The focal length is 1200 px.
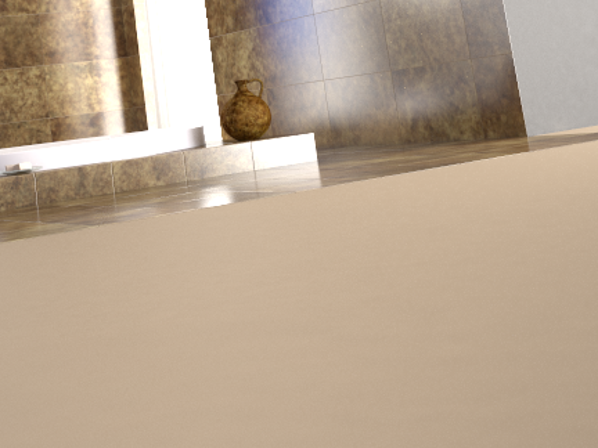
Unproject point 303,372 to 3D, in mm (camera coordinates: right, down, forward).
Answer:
(3, 151, 1385)

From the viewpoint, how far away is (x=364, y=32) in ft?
20.2

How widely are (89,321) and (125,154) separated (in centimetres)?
332

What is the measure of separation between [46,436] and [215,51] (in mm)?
6326

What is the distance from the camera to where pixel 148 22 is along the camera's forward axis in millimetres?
8015

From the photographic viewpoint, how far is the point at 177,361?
1516mm

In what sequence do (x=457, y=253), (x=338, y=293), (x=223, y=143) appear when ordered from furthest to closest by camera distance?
(x=223, y=143), (x=457, y=253), (x=338, y=293)

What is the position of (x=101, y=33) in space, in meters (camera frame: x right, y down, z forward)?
(-1.37, -1.28, 8.37)

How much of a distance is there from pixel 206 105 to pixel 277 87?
1.59 m

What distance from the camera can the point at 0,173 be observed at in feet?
15.6

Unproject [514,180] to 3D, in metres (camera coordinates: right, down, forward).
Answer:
(0.57, -0.12, 3.36)

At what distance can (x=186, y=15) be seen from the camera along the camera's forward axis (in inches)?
329

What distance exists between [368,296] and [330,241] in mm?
702

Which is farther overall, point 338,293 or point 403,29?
point 403,29

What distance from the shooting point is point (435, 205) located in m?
2.96

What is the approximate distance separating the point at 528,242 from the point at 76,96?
6465 mm

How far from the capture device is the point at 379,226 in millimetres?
2673

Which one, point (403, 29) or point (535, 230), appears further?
point (403, 29)

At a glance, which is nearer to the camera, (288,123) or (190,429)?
(190,429)

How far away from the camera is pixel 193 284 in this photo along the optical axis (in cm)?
214

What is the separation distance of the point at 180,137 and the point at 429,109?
4.04 feet

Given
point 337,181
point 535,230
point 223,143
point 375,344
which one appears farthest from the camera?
point 223,143

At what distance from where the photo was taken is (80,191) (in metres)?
4.90
